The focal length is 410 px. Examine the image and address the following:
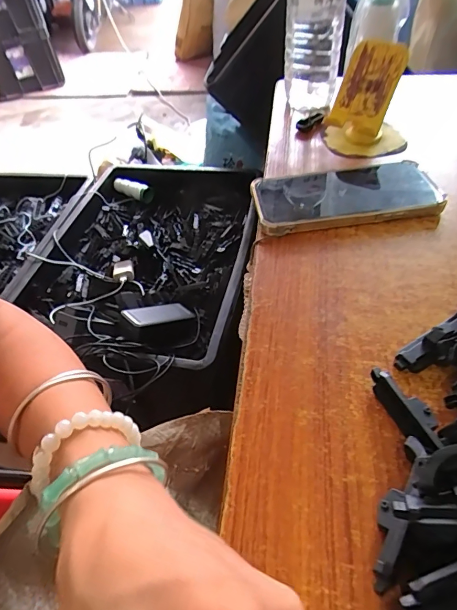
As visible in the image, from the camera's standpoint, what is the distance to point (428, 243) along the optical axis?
353mm

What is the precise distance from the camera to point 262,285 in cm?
32.4

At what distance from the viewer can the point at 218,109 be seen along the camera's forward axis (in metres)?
1.034

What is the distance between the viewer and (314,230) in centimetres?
36.7

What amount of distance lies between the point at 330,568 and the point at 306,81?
1.717 feet

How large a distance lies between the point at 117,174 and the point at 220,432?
3.052ft

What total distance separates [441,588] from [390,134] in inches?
18.21

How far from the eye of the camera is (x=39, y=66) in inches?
92.44

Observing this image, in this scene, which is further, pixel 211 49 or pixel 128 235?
pixel 211 49

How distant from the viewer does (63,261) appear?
32.77 inches

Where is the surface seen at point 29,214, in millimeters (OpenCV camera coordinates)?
(-499, -227, 1020)

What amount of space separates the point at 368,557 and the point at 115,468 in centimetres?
13.1

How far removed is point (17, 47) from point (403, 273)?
8.831 ft

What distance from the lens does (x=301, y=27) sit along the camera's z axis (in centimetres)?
48.9

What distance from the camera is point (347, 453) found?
0.760ft

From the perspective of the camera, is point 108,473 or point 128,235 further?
point 128,235

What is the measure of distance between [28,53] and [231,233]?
2145 mm

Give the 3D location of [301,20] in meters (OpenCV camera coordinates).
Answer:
(0.087, -0.340, 0.488)

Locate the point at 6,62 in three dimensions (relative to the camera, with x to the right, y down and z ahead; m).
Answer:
(-1.236, -1.350, 2.265)

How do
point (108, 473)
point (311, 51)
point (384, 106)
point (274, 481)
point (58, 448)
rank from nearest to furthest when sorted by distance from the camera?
point (108, 473)
point (58, 448)
point (274, 481)
point (384, 106)
point (311, 51)

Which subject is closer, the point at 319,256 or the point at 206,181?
the point at 319,256

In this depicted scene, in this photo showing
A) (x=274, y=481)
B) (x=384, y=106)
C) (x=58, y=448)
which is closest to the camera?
(x=58, y=448)

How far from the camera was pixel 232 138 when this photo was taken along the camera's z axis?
1053mm
